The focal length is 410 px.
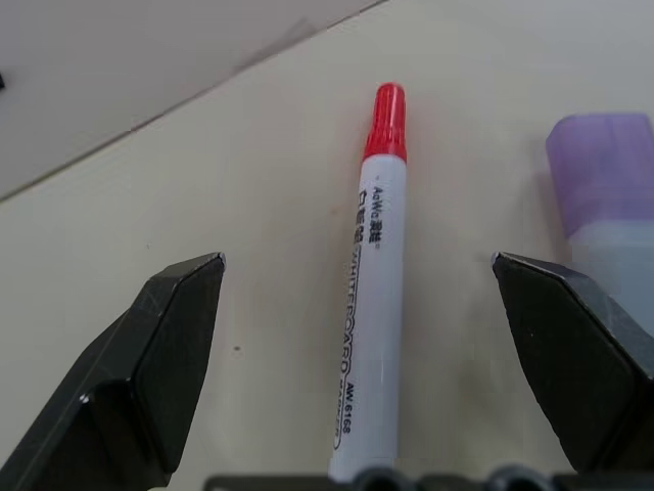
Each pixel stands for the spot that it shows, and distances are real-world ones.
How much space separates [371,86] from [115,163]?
97 millimetres

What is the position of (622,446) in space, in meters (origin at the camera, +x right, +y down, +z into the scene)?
(0.046, 0.031, 0.061)

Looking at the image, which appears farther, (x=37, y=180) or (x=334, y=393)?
(x=37, y=180)

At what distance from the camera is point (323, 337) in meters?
0.109

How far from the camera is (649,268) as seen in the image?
0.093 meters

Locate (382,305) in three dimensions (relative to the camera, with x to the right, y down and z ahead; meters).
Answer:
(0.015, 0.015, 0.103)

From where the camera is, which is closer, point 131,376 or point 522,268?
point 131,376

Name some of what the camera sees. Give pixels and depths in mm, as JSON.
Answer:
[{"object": "white-barrelled red-capped marker", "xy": [370, 297], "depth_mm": 104}]

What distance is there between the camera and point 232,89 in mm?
155

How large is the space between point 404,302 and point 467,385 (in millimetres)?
26

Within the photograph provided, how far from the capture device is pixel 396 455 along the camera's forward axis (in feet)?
0.310

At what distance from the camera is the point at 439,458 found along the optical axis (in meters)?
0.094

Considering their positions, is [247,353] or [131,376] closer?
[131,376]

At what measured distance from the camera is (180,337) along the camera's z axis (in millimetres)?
73

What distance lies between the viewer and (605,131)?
0.354 feet

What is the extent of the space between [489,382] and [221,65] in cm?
14.8

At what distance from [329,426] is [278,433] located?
13 millimetres

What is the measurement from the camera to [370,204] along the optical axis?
0.116 meters
